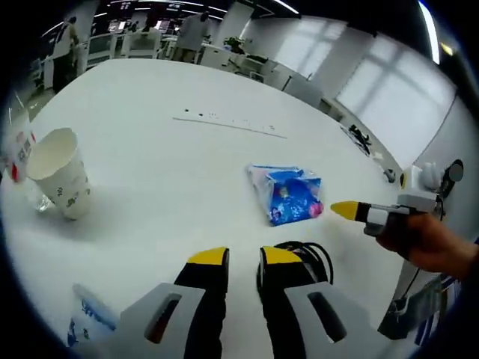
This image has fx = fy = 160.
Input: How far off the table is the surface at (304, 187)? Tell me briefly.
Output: It's 0.8 in up.
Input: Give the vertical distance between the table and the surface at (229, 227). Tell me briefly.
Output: It's 0.0 in up.
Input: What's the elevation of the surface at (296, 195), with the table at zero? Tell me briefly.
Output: It's 0.6 in up.
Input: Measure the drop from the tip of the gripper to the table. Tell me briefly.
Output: The tips are 2.1 in up.
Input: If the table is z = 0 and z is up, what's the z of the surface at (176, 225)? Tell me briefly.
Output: It's 0.0 in up.
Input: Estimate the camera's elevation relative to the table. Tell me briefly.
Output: It's 6.7 in up.
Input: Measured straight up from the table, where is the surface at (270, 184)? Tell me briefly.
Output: It's 1.1 in up.
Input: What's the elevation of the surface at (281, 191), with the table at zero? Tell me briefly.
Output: Its height is 0.8 in.
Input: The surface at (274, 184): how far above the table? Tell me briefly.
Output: It's 1.2 in up.
